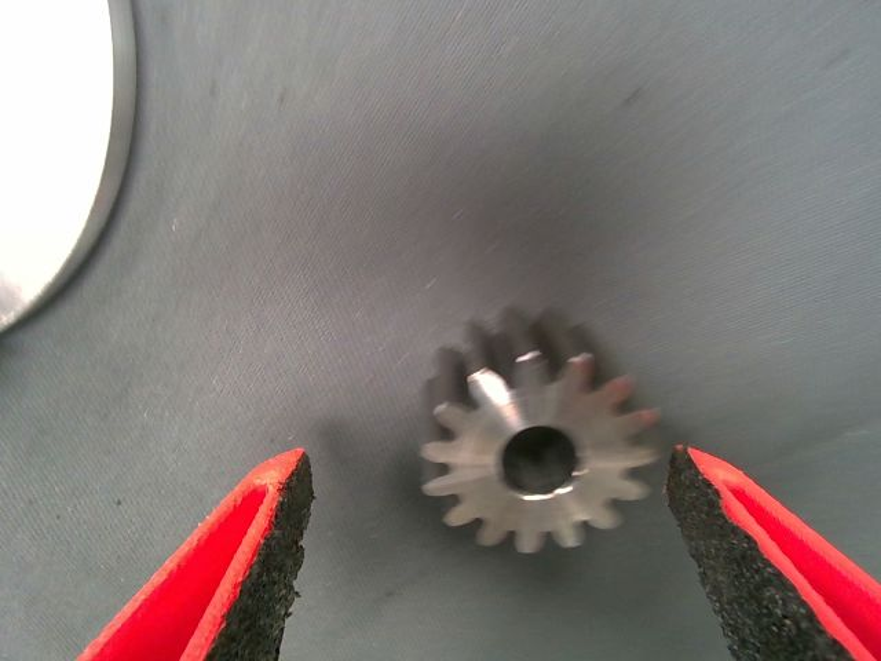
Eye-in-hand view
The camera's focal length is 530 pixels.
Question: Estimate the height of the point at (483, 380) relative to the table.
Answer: 25 mm

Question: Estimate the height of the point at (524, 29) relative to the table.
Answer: 0 mm

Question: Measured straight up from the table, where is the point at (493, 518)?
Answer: 25 mm

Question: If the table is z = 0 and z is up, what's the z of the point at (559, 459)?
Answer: 20 mm

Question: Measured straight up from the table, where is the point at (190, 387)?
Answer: 0 mm

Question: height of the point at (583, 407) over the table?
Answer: 25 mm

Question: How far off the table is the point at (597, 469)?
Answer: 25 mm

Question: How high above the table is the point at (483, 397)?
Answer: 25 mm

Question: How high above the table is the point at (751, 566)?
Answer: 51 mm

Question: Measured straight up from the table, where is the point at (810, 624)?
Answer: 61 mm

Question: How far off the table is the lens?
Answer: 105 mm

